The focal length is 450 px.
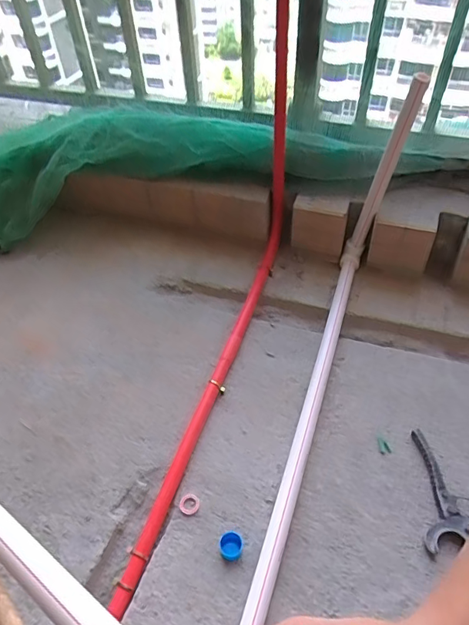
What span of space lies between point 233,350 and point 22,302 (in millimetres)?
410

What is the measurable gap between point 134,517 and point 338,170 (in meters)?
0.641

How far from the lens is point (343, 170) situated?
793mm

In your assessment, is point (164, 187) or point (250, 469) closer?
point (250, 469)

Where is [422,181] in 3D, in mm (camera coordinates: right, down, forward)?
(344, -240, 827)

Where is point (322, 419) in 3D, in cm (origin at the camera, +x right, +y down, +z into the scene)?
(13.3, 16.1, 67.7)

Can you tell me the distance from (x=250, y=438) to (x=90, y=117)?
2.142 feet

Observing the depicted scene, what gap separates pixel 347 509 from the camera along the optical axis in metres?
0.591

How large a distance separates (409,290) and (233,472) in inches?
18.65

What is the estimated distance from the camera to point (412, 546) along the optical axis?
0.558m

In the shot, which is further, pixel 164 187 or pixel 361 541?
pixel 164 187

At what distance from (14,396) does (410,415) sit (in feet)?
2.005

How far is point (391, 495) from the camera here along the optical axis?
601 mm

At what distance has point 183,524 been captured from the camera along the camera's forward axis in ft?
1.912

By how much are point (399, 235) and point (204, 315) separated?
375mm

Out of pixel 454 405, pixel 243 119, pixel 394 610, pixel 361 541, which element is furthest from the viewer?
pixel 243 119

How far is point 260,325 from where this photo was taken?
2.629 feet

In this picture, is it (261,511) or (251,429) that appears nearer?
(261,511)

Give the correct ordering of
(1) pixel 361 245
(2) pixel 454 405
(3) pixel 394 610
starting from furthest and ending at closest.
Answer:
(1) pixel 361 245
(2) pixel 454 405
(3) pixel 394 610

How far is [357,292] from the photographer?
2.748ft

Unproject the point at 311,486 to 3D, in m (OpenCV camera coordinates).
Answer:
(0.104, 0.235, 0.609)

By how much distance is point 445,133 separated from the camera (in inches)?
30.26

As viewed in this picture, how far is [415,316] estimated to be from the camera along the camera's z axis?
0.807 m
